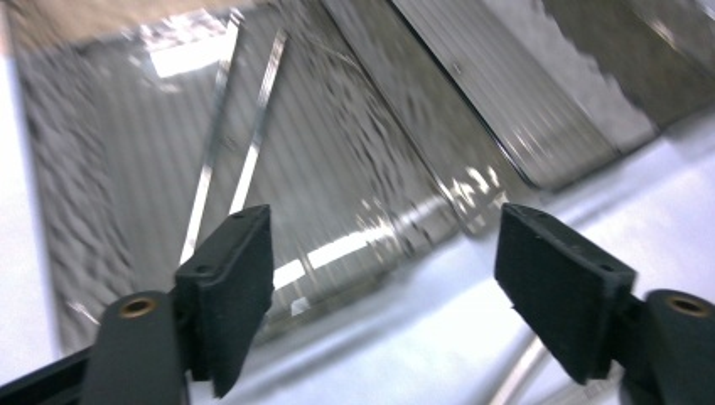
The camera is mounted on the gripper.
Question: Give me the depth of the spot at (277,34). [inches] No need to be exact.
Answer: 11 in

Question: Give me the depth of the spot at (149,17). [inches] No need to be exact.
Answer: 11 in

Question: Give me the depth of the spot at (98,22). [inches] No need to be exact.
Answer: 10 in

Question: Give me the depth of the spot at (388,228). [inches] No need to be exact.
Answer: 9 in

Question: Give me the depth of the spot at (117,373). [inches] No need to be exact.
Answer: 2 in

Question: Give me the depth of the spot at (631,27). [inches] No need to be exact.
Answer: 9 in

